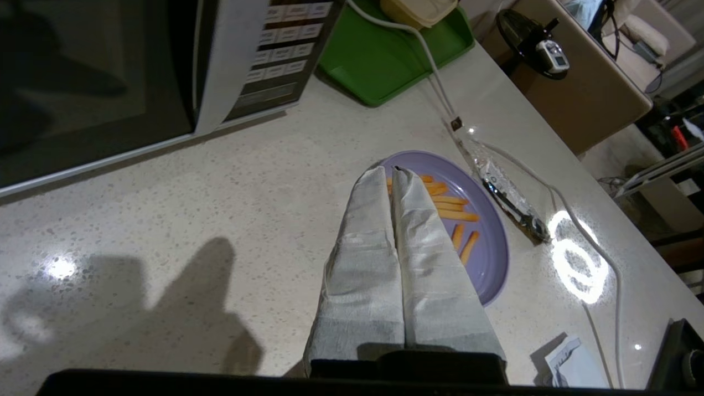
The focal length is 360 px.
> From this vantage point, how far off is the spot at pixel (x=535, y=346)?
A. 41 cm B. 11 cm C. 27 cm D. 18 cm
A
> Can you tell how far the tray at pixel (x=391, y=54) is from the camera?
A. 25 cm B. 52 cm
B
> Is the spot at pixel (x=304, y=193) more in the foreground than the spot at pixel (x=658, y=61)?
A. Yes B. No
A
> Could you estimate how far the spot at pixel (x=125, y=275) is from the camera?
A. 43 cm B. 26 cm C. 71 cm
B
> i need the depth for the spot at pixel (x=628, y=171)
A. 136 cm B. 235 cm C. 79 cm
B
